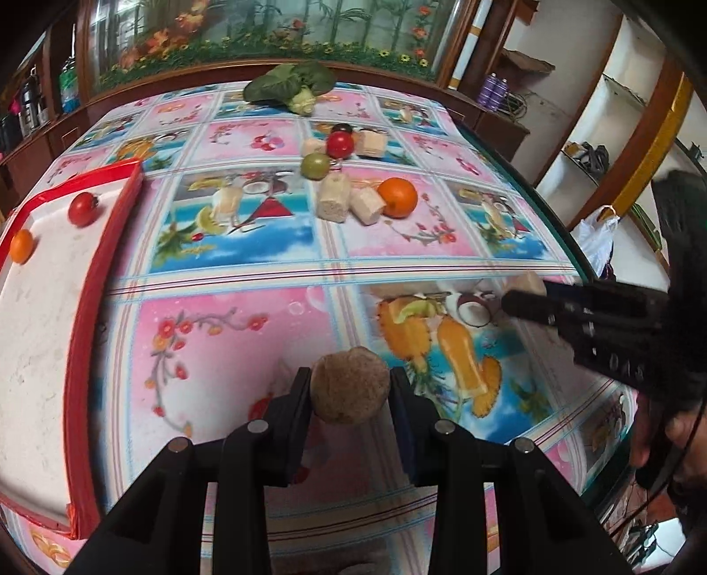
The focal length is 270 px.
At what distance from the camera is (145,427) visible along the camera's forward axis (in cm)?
10.0

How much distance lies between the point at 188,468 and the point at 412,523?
0.109m

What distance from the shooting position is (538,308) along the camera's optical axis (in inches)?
5.08

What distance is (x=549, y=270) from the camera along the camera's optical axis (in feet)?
0.811

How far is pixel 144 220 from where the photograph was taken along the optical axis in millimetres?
171

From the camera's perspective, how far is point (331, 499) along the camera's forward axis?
4.09 inches

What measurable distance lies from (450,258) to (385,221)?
6.2 cm

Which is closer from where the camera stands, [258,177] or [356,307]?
[356,307]

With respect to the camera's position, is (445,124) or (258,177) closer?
(258,177)

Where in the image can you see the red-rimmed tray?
[99, 281]

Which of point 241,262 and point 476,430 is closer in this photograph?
point 476,430

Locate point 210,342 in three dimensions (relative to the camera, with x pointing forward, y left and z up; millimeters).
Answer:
(135, 77, -21)

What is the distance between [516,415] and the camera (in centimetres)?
14.5

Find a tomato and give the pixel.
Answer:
(83, 209)

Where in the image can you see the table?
(309, 274)

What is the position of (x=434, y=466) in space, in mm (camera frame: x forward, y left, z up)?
(64, -24, -46)

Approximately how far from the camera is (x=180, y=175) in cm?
20.8

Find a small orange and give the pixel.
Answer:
[21,245]

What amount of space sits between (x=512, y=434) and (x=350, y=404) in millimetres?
120

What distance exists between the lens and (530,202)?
0.342 m

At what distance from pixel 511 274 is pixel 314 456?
0.225 meters

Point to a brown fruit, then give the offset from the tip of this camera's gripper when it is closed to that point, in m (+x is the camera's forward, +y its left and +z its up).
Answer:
(349,386), offset (-0.030, 0.000, 0.004)
